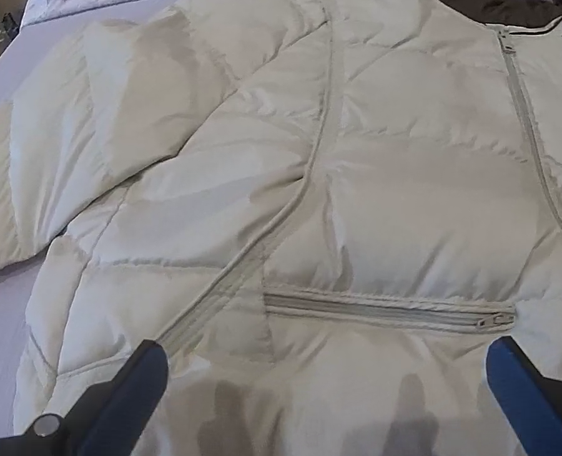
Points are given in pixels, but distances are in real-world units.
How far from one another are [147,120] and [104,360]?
0.142 m

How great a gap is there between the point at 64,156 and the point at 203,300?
0.155 metres

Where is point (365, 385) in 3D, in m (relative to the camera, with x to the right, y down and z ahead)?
(0.035, 0.067, 0.150)

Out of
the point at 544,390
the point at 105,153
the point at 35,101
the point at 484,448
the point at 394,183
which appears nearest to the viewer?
the point at 544,390

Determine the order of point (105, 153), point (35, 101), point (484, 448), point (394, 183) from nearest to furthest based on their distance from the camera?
point (484, 448) < point (394, 183) < point (105, 153) < point (35, 101)

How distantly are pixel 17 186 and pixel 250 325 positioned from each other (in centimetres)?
21.3

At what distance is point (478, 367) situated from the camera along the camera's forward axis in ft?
0.494

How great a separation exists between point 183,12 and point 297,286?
0.875 feet

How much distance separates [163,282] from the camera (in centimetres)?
16.8

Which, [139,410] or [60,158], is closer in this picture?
[139,410]

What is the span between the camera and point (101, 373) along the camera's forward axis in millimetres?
154

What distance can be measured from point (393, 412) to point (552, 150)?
210 mm

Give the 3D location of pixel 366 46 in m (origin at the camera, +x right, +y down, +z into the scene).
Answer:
(0.060, -0.137, 0.260)

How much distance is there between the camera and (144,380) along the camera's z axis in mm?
97

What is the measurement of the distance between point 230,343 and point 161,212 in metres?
0.082

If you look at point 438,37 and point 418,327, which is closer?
point 418,327

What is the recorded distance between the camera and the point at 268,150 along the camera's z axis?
8.23 inches

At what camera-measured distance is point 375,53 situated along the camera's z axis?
0.255 metres

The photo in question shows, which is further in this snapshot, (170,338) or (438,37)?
(438,37)

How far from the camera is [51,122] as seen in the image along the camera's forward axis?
0.797ft

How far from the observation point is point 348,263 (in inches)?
6.60

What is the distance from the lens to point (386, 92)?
23.4 centimetres

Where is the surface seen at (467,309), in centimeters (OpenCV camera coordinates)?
(8.4, 3.7, 15.8)
